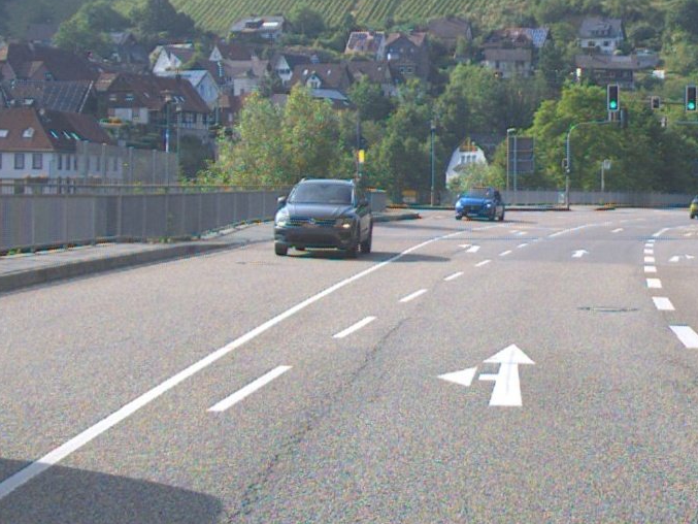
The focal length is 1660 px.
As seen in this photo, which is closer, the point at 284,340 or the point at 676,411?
the point at 676,411

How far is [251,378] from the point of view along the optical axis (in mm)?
13979

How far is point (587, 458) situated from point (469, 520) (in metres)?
1.98

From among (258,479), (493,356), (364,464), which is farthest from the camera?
(493,356)

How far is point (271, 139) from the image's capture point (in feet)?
218

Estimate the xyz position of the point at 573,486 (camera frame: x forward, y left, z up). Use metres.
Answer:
(8.78, -1.19, -1.13)

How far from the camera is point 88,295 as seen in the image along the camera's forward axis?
78.8 feet

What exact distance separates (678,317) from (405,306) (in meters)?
3.70

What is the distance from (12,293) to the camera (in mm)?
23745

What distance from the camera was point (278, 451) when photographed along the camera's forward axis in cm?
1019

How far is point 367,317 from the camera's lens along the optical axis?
68.1 ft

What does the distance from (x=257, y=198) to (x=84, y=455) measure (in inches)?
1726

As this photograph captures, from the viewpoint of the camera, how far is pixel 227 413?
38.6ft

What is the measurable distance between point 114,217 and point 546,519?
1159 inches

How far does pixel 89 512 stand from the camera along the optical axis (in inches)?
324

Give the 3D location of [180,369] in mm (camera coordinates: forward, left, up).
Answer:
(14400, 1410, -868)

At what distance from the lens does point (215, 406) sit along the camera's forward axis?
11983 millimetres

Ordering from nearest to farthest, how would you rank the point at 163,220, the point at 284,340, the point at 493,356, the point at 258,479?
1. the point at 258,479
2. the point at 493,356
3. the point at 284,340
4. the point at 163,220

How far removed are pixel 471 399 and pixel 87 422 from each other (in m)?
2.97

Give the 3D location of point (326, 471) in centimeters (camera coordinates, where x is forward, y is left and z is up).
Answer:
(934, 12, -111)

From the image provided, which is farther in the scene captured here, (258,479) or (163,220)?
(163,220)

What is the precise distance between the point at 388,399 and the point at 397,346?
175 inches
